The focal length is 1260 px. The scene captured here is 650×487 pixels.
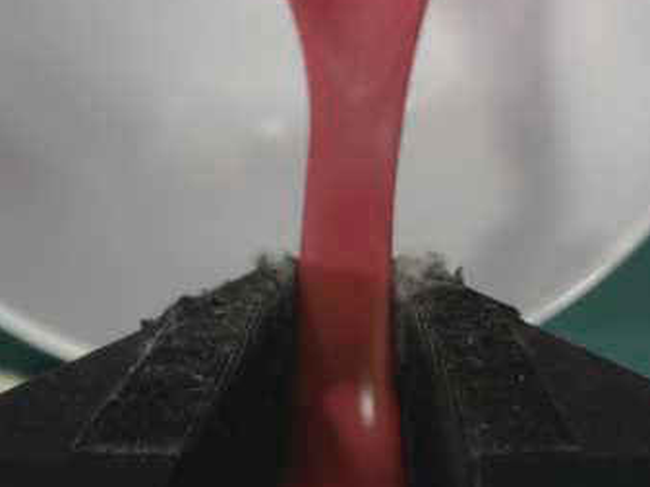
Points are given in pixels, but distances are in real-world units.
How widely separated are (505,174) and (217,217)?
48mm

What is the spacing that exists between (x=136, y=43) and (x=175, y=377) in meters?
0.122

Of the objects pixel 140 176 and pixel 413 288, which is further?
pixel 140 176

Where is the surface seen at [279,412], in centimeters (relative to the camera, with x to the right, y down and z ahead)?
(-0.5, 1.8, 13.3)

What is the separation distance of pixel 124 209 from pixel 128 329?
0.024 meters

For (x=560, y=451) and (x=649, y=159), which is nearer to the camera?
(x=560, y=451)

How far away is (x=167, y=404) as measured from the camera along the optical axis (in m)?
0.099

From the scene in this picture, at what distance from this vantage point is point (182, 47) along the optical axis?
22.0 centimetres

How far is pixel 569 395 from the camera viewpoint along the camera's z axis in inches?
3.87

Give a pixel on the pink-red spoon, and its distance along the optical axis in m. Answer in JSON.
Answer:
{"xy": [347, 105], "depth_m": 0.151}

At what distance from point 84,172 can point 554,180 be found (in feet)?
0.251

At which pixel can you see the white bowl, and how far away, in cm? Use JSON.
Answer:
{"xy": [39, 45], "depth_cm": 21.0}

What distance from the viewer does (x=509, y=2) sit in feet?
0.697

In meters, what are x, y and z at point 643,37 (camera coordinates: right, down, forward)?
(0.049, -0.032, 0.192)

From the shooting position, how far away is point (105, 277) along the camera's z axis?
0.198 m

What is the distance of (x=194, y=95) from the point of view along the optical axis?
219mm

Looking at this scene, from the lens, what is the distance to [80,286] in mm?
195

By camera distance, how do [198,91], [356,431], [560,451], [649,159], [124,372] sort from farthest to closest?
[198,91] > [649,159] > [356,431] > [124,372] > [560,451]

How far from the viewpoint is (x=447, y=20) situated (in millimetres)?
216
